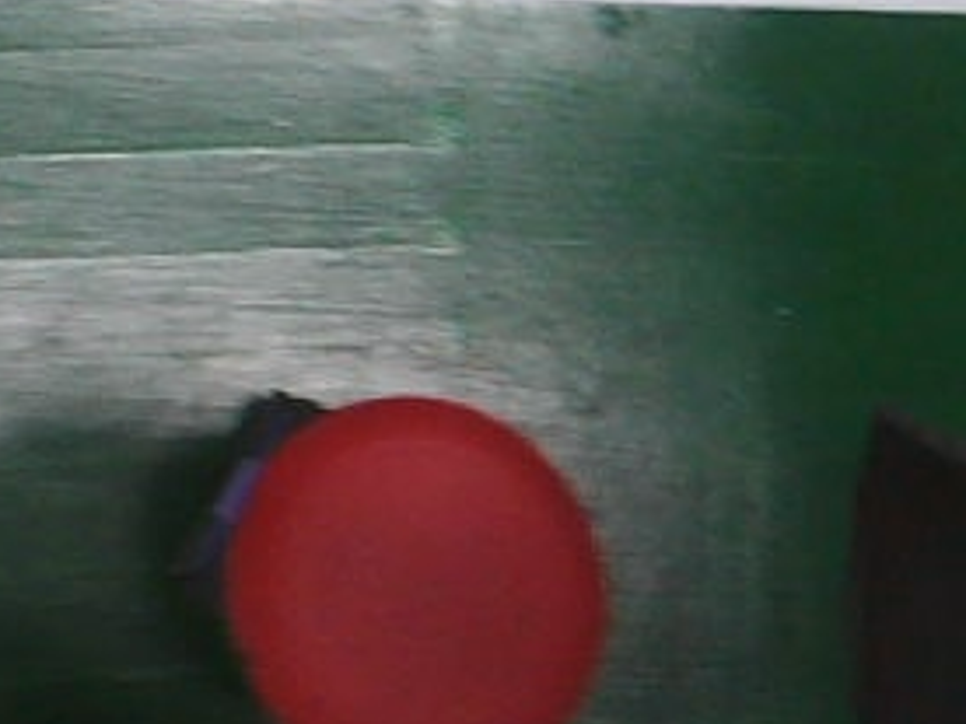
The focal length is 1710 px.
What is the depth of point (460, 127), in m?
0.252
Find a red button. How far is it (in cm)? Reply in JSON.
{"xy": [418, 578], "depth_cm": 16.2}
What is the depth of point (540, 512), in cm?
16.5
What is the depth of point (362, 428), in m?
0.167
